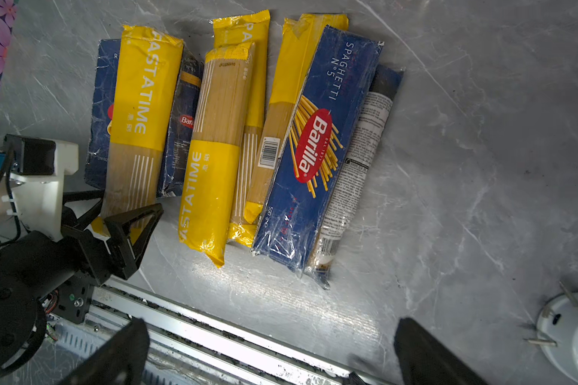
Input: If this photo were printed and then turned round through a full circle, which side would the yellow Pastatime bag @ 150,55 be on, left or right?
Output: left
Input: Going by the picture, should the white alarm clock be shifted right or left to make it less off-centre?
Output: left
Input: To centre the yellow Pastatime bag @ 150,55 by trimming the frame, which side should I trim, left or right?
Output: right
